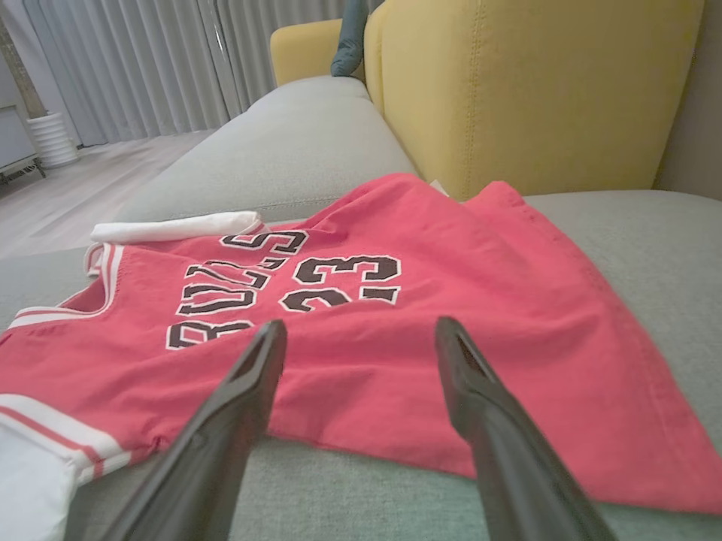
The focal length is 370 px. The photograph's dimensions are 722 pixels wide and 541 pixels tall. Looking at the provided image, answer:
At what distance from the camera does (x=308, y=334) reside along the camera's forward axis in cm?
19.8

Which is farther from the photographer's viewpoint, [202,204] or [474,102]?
[202,204]

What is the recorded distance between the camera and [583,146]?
50.6cm

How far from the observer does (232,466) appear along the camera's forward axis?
0.222ft

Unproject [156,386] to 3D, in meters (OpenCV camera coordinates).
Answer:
(-0.107, 0.061, 0.187)

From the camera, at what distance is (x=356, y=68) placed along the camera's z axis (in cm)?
222.8

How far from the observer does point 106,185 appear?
85.04 inches

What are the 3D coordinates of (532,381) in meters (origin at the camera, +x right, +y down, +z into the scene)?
(0.085, 0.055, 0.179)

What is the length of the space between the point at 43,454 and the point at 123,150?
3.623 meters

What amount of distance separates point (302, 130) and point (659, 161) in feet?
2.227

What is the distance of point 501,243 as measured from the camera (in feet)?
0.856

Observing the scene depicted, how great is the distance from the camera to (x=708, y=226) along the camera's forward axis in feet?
1.047

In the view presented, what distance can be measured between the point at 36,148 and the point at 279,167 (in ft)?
9.796

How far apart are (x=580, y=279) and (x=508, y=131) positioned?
0.339m

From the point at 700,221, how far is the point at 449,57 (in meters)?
0.351

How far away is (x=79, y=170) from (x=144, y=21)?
4.722 feet

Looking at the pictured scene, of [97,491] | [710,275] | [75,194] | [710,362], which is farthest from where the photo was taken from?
[75,194]

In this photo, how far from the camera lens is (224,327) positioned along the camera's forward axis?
0.230m

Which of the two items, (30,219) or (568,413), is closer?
(568,413)

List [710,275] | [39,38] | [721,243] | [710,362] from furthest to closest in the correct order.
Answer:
[39,38], [721,243], [710,275], [710,362]

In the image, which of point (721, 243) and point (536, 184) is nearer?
point (721, 243)

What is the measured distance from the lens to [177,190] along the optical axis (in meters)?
0.642

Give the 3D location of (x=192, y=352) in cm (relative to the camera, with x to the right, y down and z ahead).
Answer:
(-9.2, 4.4, 19.7)
